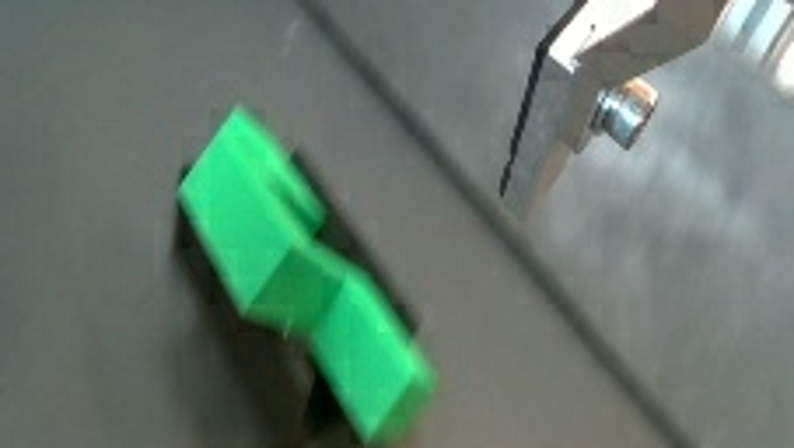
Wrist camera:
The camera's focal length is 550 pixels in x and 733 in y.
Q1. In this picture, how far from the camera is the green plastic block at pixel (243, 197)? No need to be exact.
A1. It's roughly 0.24 m from the lens.

